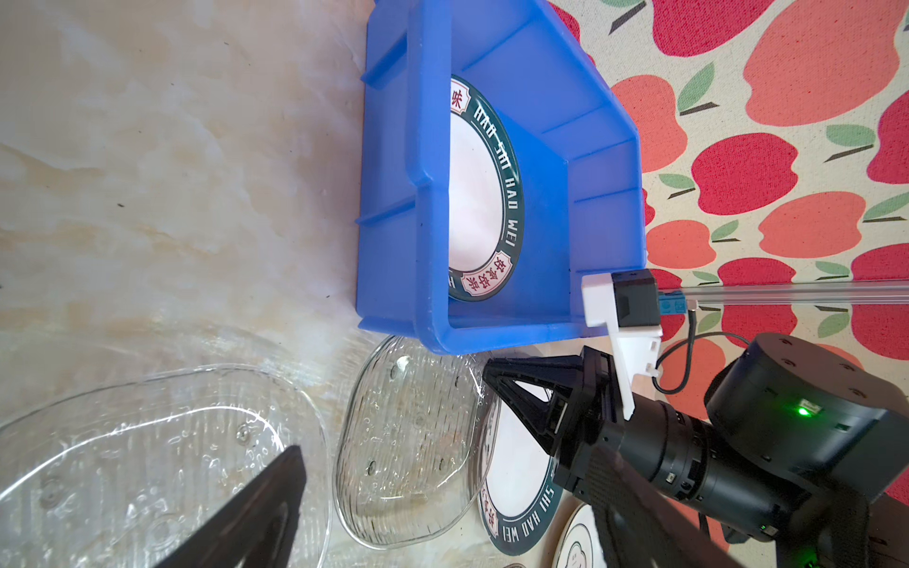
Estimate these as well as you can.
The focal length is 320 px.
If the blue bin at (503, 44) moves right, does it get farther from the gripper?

Yes.

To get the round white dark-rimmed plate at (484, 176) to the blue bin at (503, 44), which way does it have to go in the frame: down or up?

Up.

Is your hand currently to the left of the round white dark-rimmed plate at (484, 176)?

Yes.

